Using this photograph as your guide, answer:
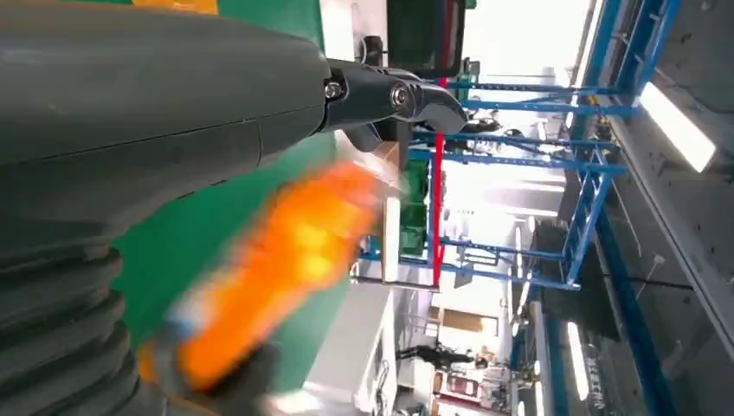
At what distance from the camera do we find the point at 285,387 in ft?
2.630

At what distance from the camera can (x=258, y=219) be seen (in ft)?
2.106
